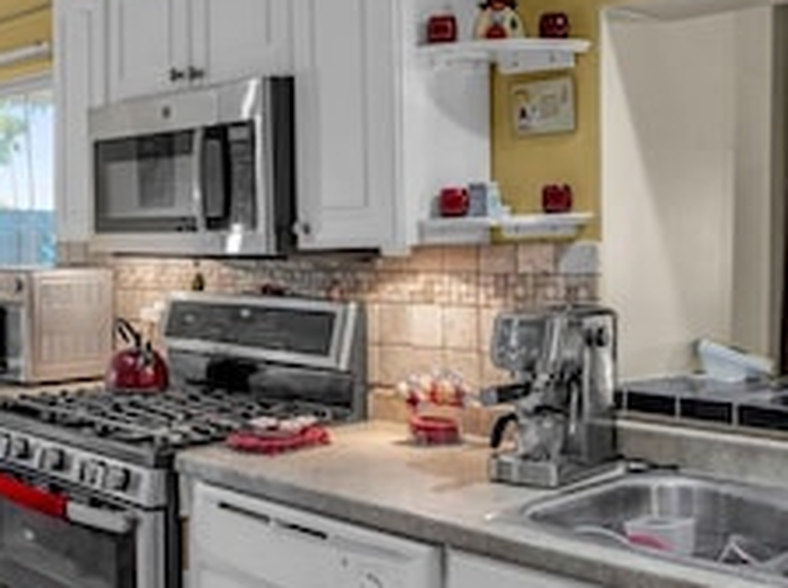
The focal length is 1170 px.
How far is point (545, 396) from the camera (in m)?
2.312
